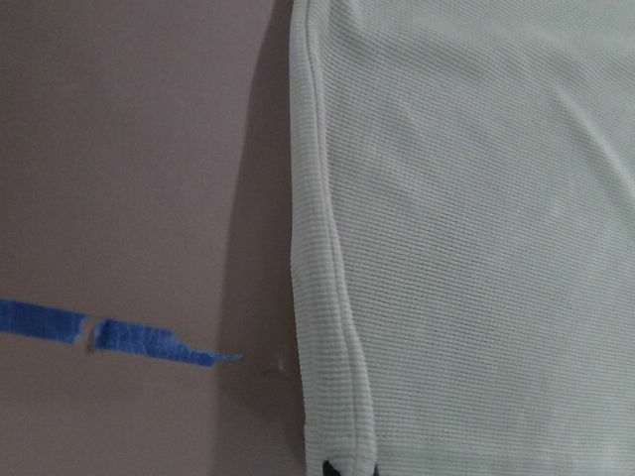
How far do you reckon the point at column 58, row 408 is from the point at column 557, row 197 (mm)? Don't use digits.
two hundred thirty-five millimetres

Give me the depth of the point at column 262, row 303. In mm, please. Don't use digits.
one hundred seventy-four millimetres

distance camera the point at column 557, row 197
In mm, please. Don't use digits.
two hundred thirty-four millimetres

How far away does the point at column 212, row 245 sit from the point where this was shot (mm)? Don't use digits.
one hundred sixty-nine millimetres

